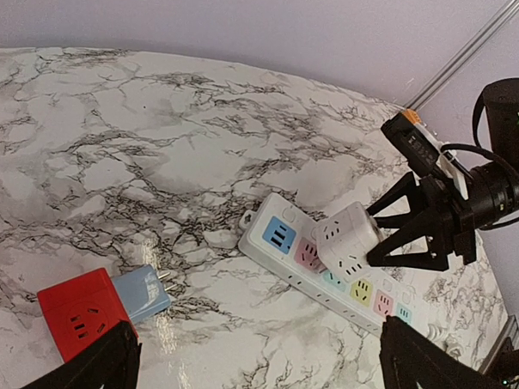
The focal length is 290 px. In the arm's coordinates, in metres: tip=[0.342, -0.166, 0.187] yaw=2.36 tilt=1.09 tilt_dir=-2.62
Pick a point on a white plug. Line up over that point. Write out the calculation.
White plug: at (347, 234)
Going straight down, the gripper lands at: (171, 350)
Gap right in the image ≈ 0.130 m
Gap up in the image ≈ 0.100 m
Image right, in the arm's axes = (cos(yaw), sin(yaw)) = (cos(2.36), sin(2.36)) = (-0.710, 0.704)
Image up, in the arm's axes = (-sin(yaw), cos(yaw)) = (-0.704, -0.710)
Move = gap right × image right + gap up × image up = 0.130 × (-0.710, 0.704) + 0.100 × (-0.704, -0.710) = (-0.163, 0.021) m
Goal = tip + move = (0.342, -0.166) + (-0.163, 0.021) = (0.179, -0.145) m
Distance to move = √((-0.163)² + 0.021²) = 0.164 m
Already lined up (within 0.02 m)? 0.164 ≥ 0.02, so no
